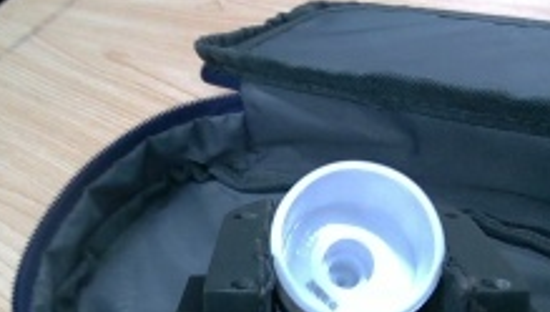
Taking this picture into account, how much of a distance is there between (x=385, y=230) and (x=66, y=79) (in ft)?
0.95

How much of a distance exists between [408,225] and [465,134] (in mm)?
84

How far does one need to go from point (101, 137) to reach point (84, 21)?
5.20 inches

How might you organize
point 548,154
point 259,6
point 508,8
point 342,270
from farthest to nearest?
point 259,6, point 508,8, point 548,154, point 342,270

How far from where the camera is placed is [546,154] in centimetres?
15.2

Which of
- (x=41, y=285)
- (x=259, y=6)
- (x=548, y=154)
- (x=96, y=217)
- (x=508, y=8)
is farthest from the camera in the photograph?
(x=259, y=6)

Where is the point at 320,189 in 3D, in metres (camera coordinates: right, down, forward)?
(0.008, 0.006, 0.093)

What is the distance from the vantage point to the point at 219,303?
0.07 meters

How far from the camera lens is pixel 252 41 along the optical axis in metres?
0.23

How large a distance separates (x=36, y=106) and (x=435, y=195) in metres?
0.24

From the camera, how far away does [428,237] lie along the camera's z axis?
0.09m

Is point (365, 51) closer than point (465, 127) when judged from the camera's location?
No

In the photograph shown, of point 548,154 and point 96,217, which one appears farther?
point 96,217

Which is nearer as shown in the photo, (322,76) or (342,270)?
(342,270)

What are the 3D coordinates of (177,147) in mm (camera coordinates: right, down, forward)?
(-38, -3, 218)

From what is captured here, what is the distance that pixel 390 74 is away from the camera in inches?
6.73

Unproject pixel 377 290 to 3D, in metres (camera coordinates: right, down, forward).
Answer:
(0.017, 0.022, 0.087)

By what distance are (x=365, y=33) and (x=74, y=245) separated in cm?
13.7

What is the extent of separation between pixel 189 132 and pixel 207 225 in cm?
3.7

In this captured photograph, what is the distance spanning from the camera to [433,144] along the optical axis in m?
0.17

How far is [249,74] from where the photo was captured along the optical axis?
210mm

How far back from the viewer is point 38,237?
7.01 inches

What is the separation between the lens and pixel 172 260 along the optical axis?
0.649 ft
